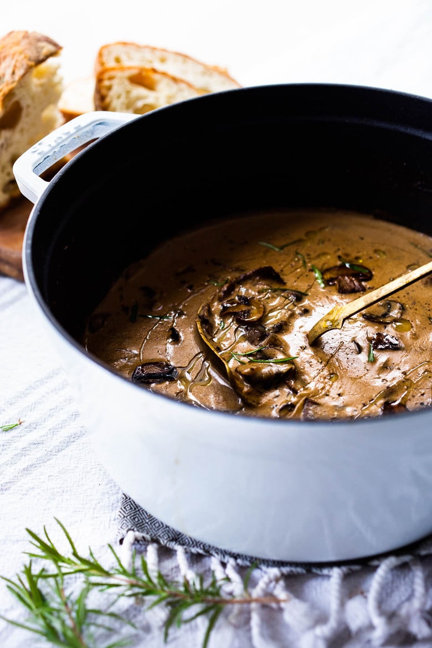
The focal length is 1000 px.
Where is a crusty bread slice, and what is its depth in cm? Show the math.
Position in the image: (164, 64)
Endpoints: (98, 50), (238, 83)
Size in the image = √((238 - 98)² + (83 - 50)²) = 144 px
Physical size ≈ 10.1 cm
Distance = focal length × physical size / size in the image = 1000 × 10.1 / 144 = 70.1 cm
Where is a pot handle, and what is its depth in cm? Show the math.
Position in the image: (63, 148)
Endpoints: (16, 181), (129, 113)
Size in the image = √((129 - 16)² + (181 - 113)²) = 132 px
Physical size ≈ 7.2 cm
Distance = focal length × physical size / size in the image = 1000 × 7.2 / 132 = 54.5 cm
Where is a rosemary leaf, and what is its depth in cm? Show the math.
Position in the image: (279, 247)
Endpoints: (259, 244), (302, 240)
Size in the image = √((302 - 259)² + (244 - 240)²) = 43 px
Physical size ≈ 2.8 cm
Distance = focal length × physical size / size in the image = 1000 × 2.8 / 43 = 65.1 cm
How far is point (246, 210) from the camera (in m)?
0.68
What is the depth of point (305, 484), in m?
0.44
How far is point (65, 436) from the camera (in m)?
0.56
